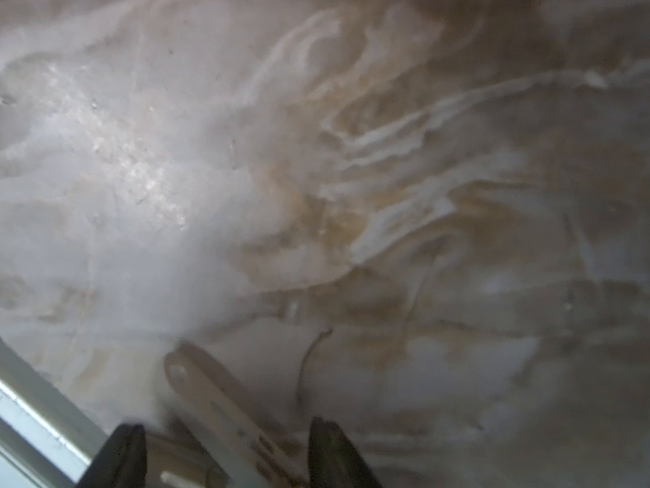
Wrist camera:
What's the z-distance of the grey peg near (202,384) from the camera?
Approximately 98 millimetres
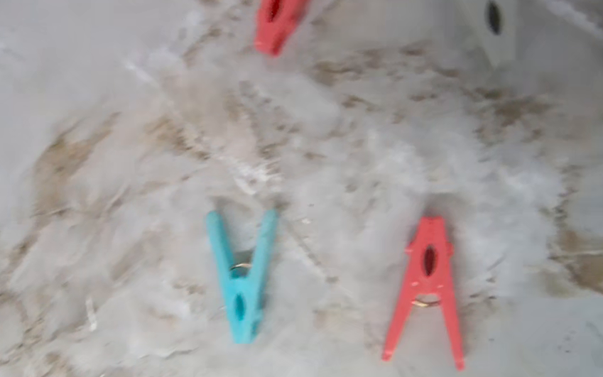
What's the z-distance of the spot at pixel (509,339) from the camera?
Approximately 194 millimetres
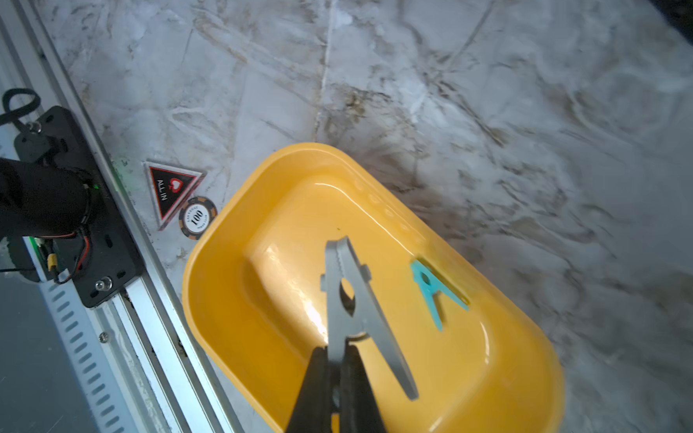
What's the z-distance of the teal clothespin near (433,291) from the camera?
Approximately 229 millimetres
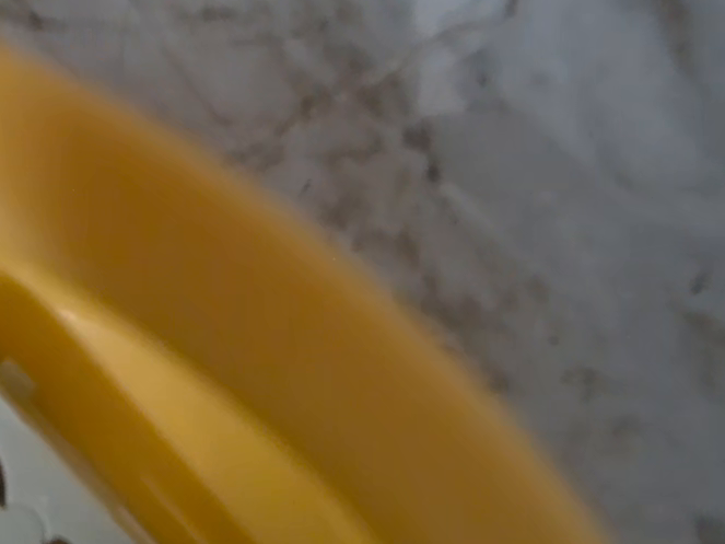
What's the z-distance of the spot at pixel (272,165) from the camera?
Approximately 88 millimetres
